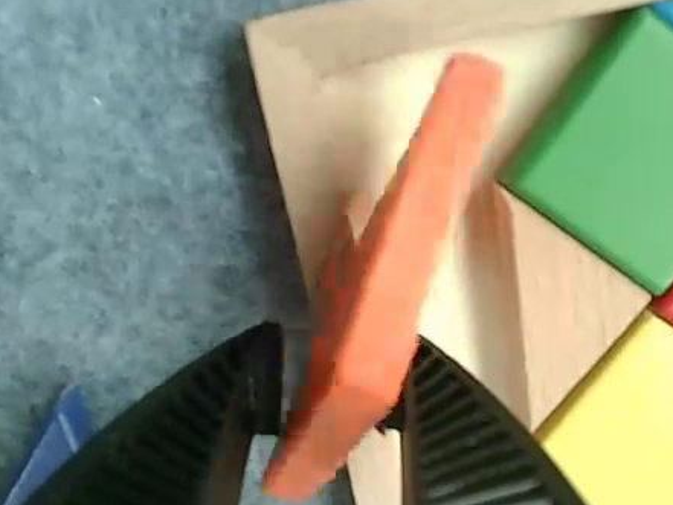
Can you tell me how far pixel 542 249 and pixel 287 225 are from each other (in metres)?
0.045

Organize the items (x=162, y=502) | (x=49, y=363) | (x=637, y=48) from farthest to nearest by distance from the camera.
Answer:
(x=49, y=363) > (x=637, y=48) > (x=162, y=502)

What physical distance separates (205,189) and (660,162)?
7.7 cm

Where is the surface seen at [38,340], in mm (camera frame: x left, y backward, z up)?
(54, -127, -16)

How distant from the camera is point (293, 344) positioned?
13.1 cm

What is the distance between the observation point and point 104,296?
0.125 m

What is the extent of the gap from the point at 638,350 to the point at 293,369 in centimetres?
6.3

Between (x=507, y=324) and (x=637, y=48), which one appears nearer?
(x=637, y=48)

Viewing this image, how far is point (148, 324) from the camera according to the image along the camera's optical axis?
12.7 cm

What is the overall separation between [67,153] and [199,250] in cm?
2.8

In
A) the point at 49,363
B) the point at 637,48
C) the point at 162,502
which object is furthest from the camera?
the point at 49,363

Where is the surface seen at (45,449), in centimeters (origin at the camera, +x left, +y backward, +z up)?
(5.2, -12.4, -3.5)

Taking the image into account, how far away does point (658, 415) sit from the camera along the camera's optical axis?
0.432ft

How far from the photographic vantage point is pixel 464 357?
0.436 feet

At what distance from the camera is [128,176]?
0.387 feet

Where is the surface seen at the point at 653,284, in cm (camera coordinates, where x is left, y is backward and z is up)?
(-5.5, -12.2, -0.6)

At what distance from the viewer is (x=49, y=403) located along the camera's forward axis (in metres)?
0.131

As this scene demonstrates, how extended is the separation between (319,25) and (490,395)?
0.200ft

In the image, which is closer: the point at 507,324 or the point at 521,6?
the point at 521,6

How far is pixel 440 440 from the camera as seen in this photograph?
9.5 centimetres

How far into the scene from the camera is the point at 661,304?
4.89 inches

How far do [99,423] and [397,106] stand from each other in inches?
3.22
